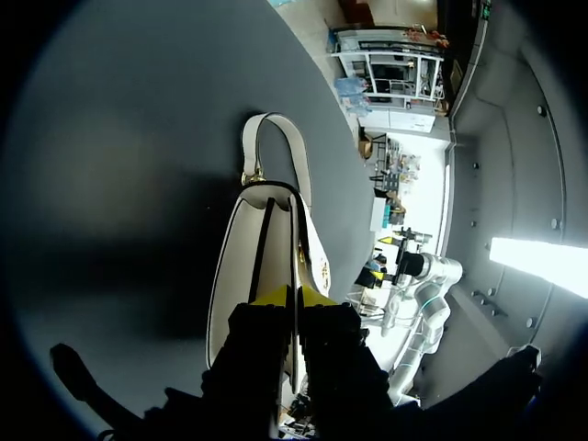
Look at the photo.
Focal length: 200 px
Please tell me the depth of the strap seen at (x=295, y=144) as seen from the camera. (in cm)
About 24.0 cm from the camera.
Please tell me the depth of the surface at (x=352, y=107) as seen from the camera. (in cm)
About 320.2 cm from the camera.
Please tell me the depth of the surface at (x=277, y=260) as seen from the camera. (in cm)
About 12.8 cm from the camera.
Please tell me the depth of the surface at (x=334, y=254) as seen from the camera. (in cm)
About 54.7 cm from the camera.
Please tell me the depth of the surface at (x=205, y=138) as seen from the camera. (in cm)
About 13.0 cm from the camera.
